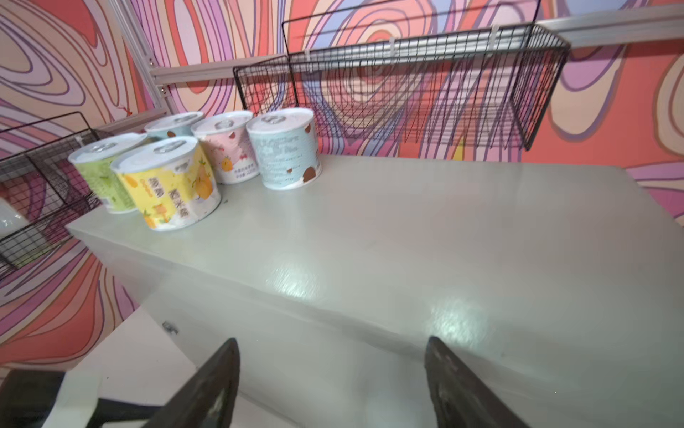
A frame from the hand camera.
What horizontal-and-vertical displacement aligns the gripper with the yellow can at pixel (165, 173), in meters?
It needs 0.140 m left and 0.022 m up.
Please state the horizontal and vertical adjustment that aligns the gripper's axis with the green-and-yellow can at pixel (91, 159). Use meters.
0.237 m left and 0.024 m up to line up with the green-and-yellow can at pixel (91, 159).
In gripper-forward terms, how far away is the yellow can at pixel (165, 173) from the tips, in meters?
That'd be 0.142 m.
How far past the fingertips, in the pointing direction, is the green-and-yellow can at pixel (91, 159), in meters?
I'd say 0.181 m.
